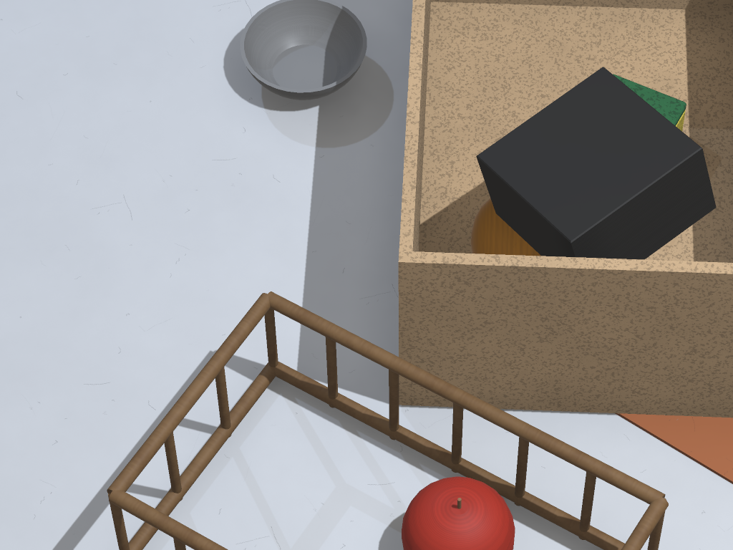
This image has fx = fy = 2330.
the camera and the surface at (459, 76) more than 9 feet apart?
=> No
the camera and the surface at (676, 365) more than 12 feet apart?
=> No
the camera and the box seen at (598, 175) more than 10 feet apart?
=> No
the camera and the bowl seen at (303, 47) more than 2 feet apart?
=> Yes
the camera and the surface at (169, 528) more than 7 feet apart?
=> No
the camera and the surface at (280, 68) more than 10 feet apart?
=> No
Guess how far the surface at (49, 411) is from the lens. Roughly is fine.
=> 5 feet
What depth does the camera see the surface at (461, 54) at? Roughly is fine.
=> 6 feet
